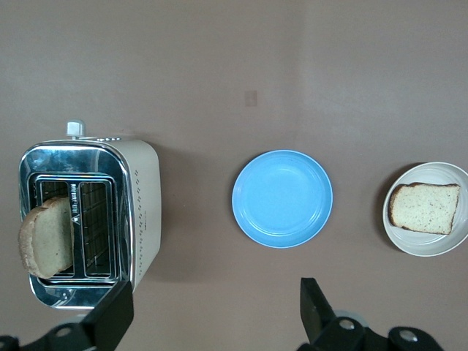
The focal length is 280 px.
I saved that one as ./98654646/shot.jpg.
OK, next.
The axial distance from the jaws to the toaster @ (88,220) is 0.242m.
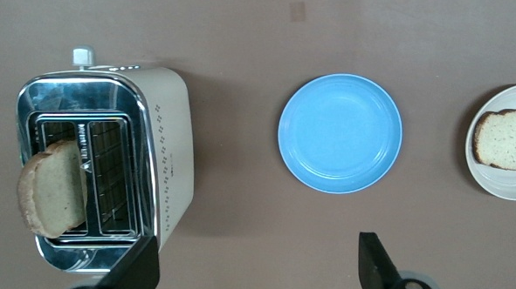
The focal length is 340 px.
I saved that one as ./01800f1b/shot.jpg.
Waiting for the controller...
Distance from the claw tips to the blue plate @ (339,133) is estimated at 0.408m.
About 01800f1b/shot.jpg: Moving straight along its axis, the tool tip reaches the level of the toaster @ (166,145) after 0.266m.
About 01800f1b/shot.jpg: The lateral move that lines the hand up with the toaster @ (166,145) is 0.137m left.
